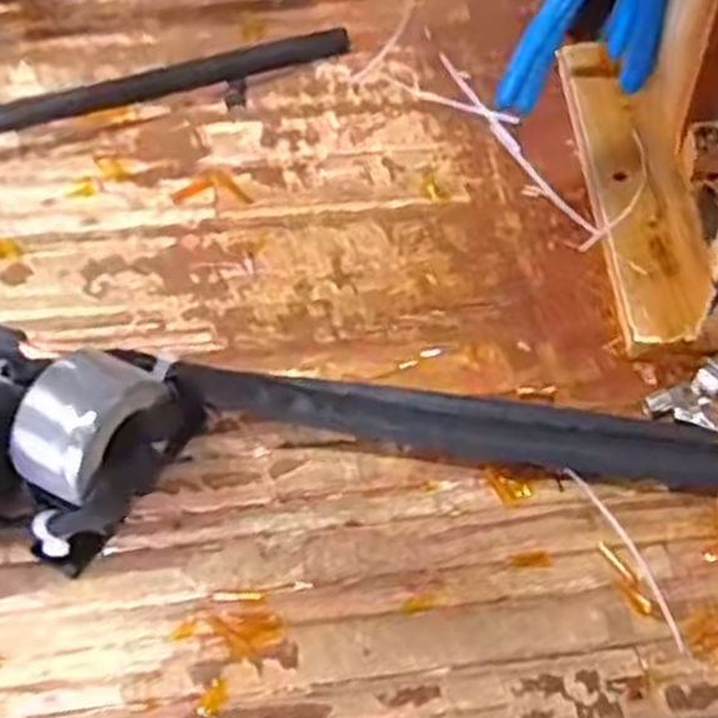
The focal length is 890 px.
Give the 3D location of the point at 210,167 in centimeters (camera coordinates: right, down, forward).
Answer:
(-8.8, -11.5, 56.7)

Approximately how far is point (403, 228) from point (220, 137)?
0.14m

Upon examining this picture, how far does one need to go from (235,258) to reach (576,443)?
0.732 ft

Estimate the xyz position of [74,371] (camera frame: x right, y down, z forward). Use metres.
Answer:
(-0.119, 0.006, 0.393)

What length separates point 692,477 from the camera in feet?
1.37

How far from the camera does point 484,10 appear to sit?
25.43 inches

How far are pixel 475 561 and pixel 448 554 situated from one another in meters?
0.01

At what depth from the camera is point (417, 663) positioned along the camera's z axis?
0.38m

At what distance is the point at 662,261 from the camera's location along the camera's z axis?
0.48 m

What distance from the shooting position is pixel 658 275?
47.6 centimetres

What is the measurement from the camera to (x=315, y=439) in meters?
0.45

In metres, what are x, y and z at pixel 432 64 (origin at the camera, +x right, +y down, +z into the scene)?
(0.051, -0.196, 0.615)

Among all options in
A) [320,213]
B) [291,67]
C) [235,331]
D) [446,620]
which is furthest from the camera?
[291,67]

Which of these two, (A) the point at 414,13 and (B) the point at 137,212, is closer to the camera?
(B) the point at 137,212

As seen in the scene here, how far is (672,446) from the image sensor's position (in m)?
0.42

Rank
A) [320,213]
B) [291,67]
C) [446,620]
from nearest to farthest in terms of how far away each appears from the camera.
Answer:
[446,620]
[320,213]
[291,67]

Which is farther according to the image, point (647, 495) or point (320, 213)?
point (320, 213)

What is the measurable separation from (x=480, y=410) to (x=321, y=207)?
0.18 meters

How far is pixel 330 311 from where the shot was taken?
498mm

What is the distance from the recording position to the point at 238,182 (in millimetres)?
559

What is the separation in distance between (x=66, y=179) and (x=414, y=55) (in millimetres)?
240

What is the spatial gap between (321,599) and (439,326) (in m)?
0.17

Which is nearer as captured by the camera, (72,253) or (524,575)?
(524,575)
